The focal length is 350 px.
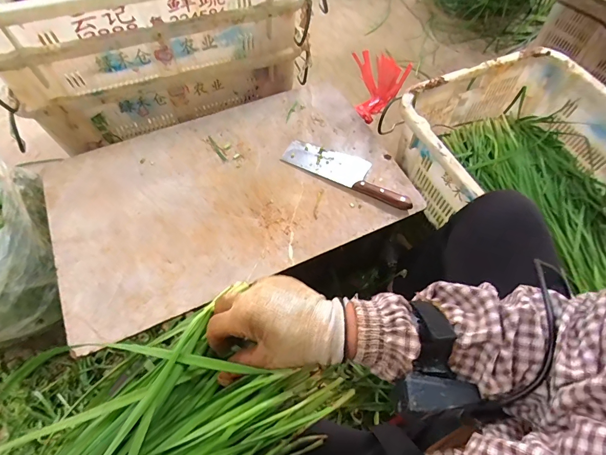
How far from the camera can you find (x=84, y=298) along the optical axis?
22.77 inches

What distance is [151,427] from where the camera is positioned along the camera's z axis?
0.294 metres

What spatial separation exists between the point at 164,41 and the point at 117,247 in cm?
41.9

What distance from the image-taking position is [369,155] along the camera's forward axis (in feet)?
2.465

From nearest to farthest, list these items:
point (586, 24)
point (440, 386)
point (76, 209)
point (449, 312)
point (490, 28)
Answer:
1. point (440, 386)
2. point (449, 312)
3. point (76, 209)
4. point (586, 24)
5. point (490, 28)

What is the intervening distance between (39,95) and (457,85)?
2.971 feet

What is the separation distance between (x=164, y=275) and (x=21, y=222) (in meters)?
0.335

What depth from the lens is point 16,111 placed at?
70.1 cm

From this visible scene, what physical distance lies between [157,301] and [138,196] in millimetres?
222

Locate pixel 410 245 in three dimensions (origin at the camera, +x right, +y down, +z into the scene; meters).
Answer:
(0.303, 0.050, 0.980)

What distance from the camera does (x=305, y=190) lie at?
0.695 m

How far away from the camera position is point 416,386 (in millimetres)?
279

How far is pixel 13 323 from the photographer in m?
0.703

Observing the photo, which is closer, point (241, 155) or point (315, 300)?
point (315, 300)

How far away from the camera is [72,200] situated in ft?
2.183

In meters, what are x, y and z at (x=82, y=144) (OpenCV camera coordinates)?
(-0.527, -0.197, 0.831)

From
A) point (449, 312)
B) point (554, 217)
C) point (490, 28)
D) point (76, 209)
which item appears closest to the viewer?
point (449, 312)

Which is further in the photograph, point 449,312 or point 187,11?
point 187,11

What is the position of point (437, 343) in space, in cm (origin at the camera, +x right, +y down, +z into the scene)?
(11.3, 9.7, 29.2)

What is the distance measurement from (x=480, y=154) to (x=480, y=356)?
70.3 cm

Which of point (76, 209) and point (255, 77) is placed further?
point (255, 77)

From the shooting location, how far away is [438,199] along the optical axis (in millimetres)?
789

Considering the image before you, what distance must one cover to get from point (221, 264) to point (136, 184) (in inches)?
9.85
